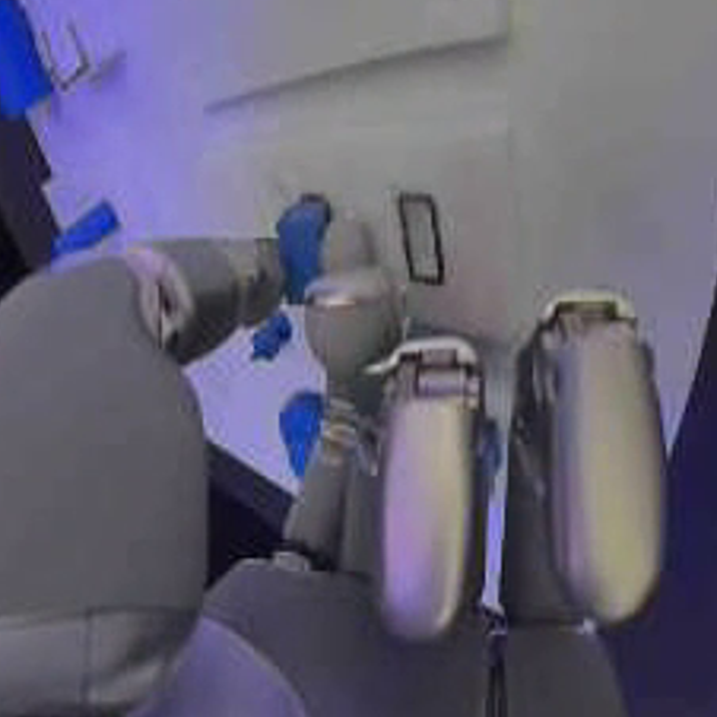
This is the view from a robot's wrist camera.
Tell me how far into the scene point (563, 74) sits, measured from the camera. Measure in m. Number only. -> 0.083
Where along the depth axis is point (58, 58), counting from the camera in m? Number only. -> 0.142
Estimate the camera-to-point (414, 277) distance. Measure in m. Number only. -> 0.129
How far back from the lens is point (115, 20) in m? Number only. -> 0.131
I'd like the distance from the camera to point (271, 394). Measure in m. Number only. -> 0.243
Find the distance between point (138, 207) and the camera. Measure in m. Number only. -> 0.201
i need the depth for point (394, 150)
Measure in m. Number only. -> 0.109
